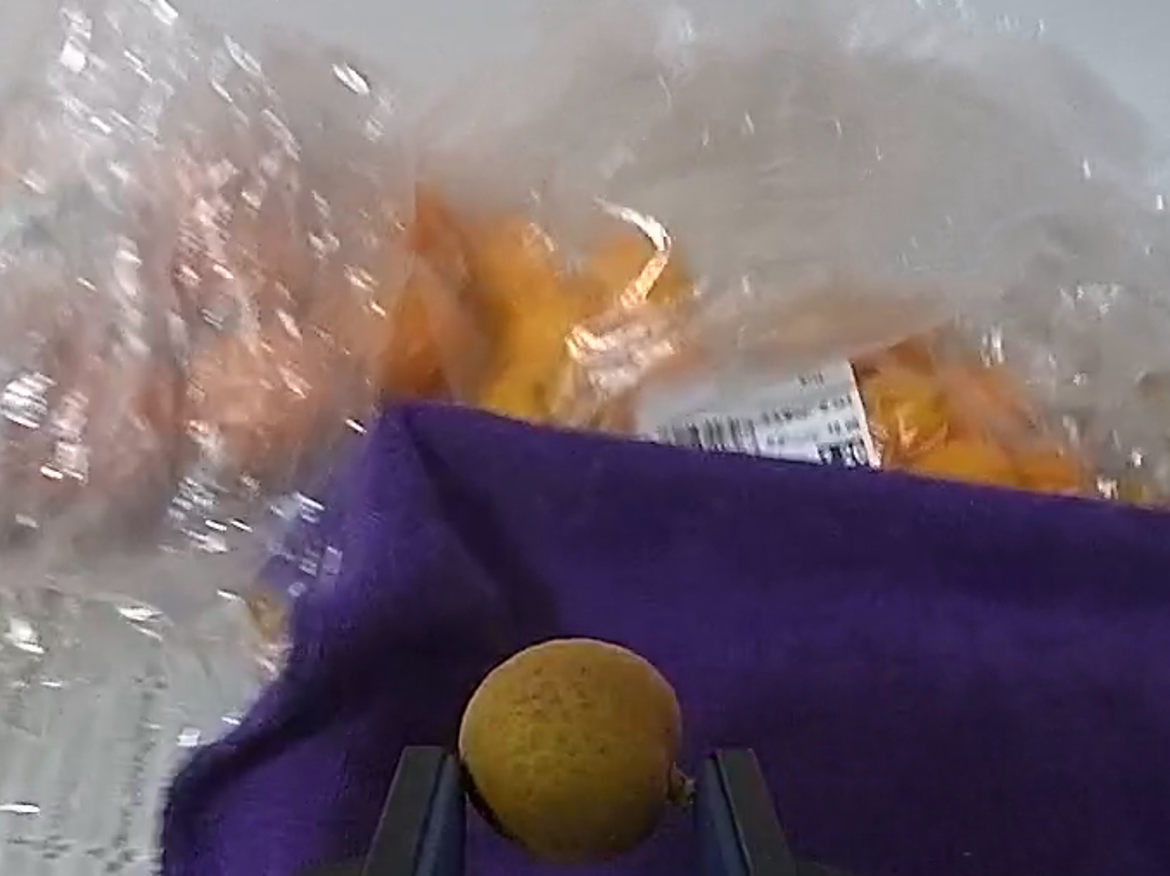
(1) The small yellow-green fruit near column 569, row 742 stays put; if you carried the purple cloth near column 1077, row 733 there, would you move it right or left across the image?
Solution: left
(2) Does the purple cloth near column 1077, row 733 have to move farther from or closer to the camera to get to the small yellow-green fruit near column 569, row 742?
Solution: closer
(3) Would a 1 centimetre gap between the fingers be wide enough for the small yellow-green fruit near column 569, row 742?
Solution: no
